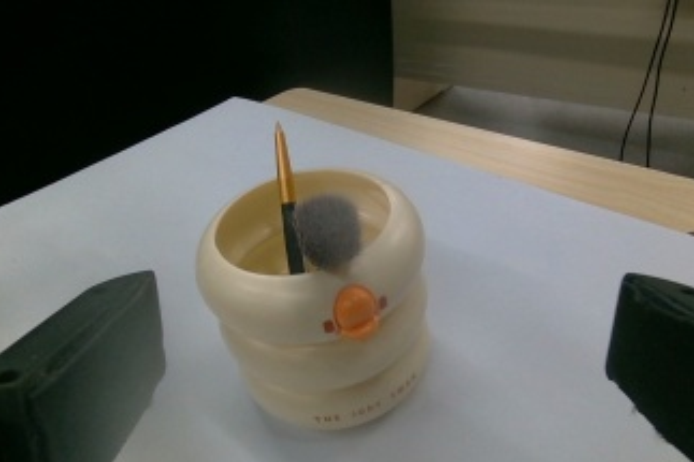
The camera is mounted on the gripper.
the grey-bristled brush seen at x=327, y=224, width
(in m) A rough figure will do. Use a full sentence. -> The real-world width of the grey-bristled brush seen at x=327, y=224 is close to 0.02 meters.
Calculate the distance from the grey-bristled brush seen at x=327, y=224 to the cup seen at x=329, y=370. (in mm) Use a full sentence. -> The cup seen at x=329, y=370 lies at a distance from the grey-bristled brush seen at x=327, y=224 of about 72 millimeters.
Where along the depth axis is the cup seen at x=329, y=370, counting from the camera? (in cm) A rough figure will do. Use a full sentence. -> The cup seen at x=329, y=370 is at a depth of 20 centimeters.
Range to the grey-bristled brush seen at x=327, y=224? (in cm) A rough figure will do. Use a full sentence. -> The grey-bristled brush seen at x=327, y=224 sits 15 centimeters from the camera.
